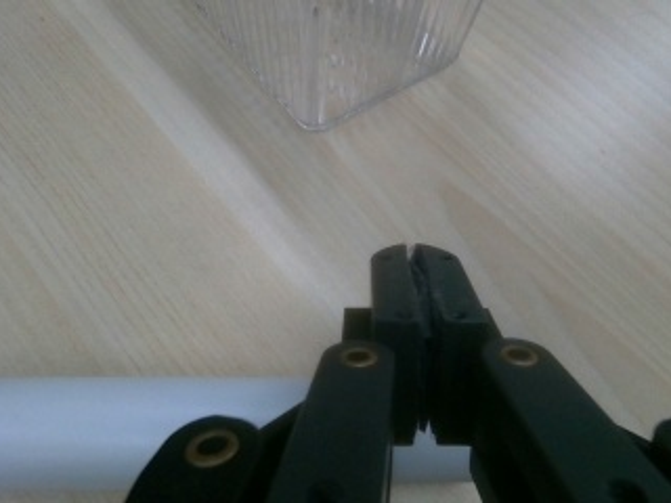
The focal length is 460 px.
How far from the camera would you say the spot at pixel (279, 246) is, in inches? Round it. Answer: ~6 inches
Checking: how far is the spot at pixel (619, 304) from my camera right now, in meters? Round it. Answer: ~0.15 meters
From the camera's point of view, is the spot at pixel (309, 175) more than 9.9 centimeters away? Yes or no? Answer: yes
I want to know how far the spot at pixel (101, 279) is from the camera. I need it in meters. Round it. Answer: ~0.14 meters
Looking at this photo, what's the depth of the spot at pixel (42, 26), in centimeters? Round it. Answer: ~18 centimeters
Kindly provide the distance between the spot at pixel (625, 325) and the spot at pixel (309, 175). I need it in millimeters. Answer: ~119 millimeters
